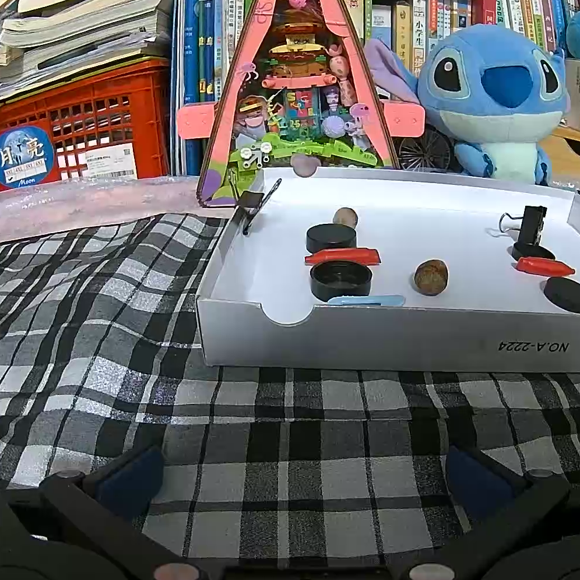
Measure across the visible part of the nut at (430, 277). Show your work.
Actual size ~ 2.1 cm
Edges: (428, 296), (433, 259)
Size in pixels = sqrt((433 - 428)**2 + (296 - 259)**2) = 37 px
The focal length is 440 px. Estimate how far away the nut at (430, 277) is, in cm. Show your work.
Depth = focal length * actual size / size in pixels = 440 * 2.1 / 37 = 25.0 cm
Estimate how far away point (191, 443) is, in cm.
15.8
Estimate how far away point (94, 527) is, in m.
0.067
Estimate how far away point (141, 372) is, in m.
0.187
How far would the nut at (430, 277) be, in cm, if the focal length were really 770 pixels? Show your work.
Depth = focal length * actual size / size in pixels = 770 * 2.1 / 37 = 43.7 cm
